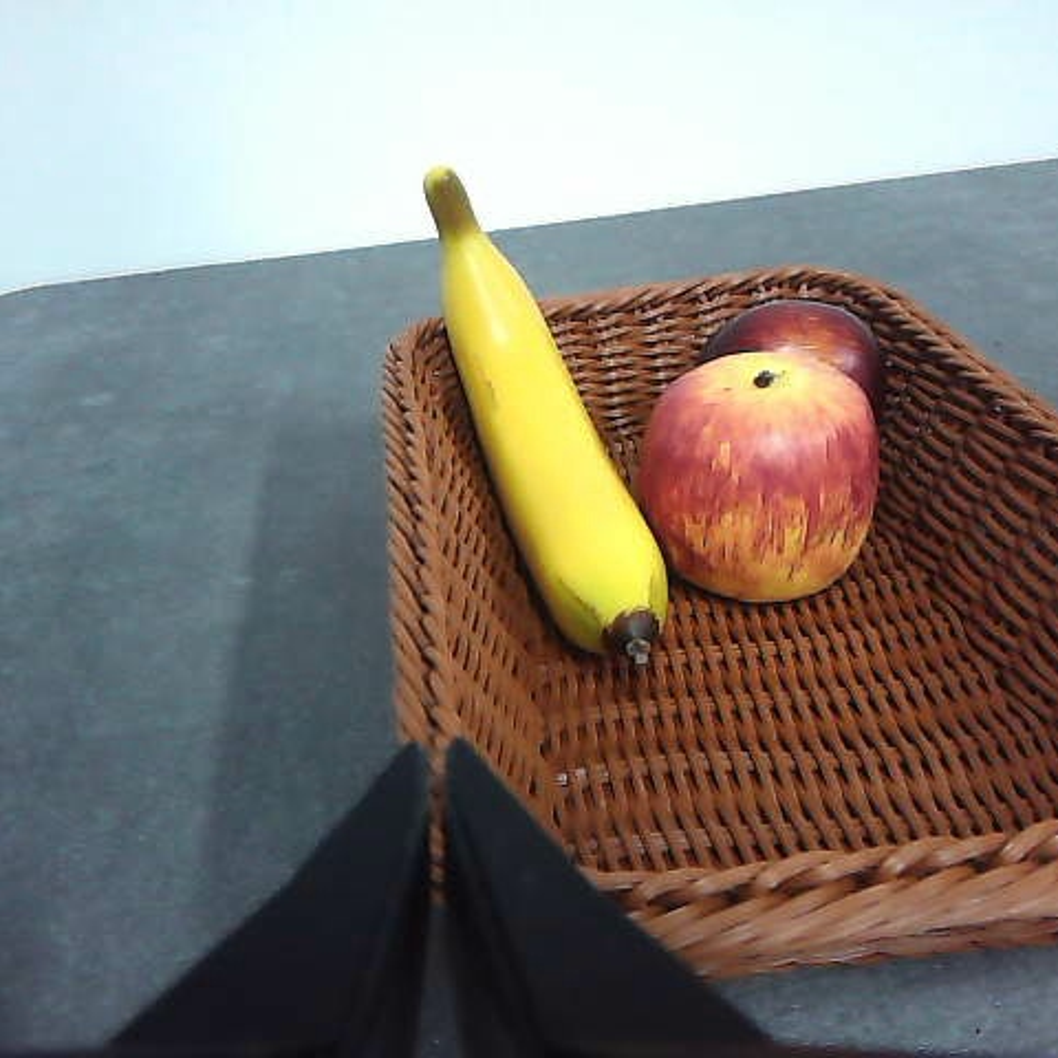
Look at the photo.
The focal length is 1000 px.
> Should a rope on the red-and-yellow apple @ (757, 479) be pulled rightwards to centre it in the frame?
no
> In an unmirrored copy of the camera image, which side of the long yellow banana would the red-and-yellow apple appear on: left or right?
right
